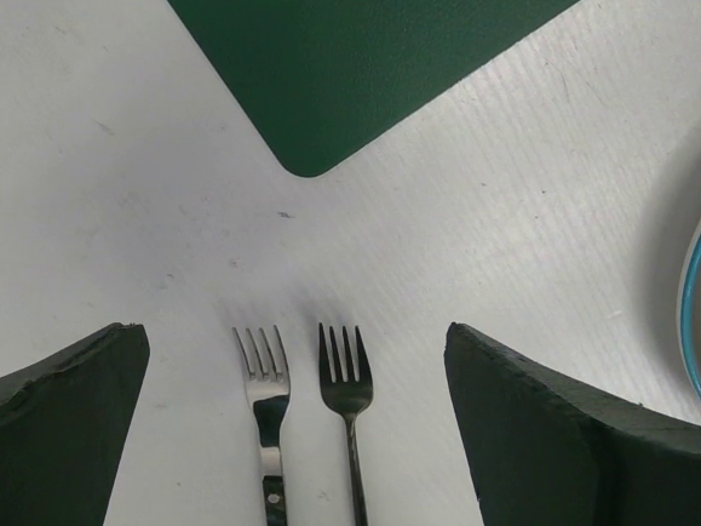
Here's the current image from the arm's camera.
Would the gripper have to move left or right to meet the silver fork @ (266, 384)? Left
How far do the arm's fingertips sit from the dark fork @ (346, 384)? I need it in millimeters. 127 mm
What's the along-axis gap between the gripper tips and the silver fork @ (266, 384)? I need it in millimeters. 55 mm
